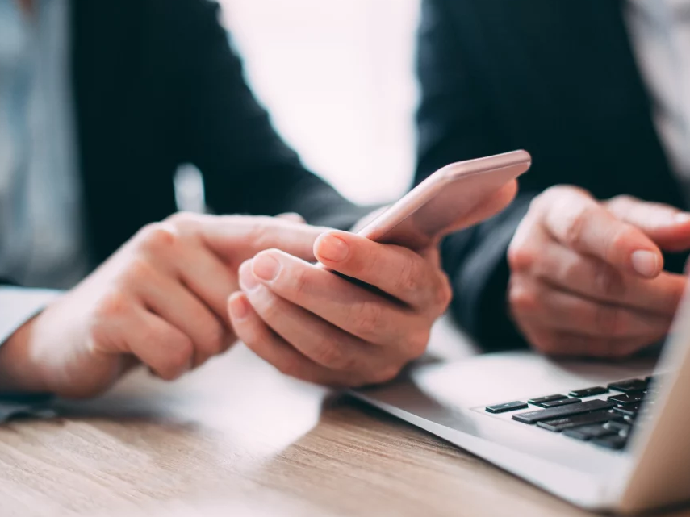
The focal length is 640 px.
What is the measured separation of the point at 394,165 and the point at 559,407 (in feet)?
6.94

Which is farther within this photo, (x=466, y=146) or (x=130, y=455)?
(x=466, y=146)

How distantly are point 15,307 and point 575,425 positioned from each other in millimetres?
432

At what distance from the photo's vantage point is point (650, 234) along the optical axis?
50 centimetres

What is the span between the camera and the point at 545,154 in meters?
0.90

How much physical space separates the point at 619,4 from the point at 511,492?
0.76 meters

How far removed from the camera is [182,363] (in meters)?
0.46

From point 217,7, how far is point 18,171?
42 cm

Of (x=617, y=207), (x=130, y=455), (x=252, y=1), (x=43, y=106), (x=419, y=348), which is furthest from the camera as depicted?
(x=252, y=1)

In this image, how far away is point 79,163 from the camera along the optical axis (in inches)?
33.5

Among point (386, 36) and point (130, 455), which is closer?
point (130, 455)

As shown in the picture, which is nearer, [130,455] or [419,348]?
[130,455]

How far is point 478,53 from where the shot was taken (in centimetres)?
91

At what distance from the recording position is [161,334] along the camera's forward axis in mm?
449

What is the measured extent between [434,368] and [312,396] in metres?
0.10

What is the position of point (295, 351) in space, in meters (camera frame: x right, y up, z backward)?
(-0.03, -0.06, -0.44)

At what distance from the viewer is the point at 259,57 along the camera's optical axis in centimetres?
221

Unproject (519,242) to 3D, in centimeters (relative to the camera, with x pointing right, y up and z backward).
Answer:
(15, 1, -55)

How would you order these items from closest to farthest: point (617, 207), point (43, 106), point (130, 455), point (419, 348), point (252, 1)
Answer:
point (130, 455) < point (419, 348) < point (617, 207) < point (43, 106) < point (252, 1)

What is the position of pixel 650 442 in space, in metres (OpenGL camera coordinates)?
(0.10, -0.06, -0.21)

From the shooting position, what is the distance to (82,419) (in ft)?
1.46

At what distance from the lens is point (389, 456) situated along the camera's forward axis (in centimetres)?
32

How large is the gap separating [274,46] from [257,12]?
0.13 meters
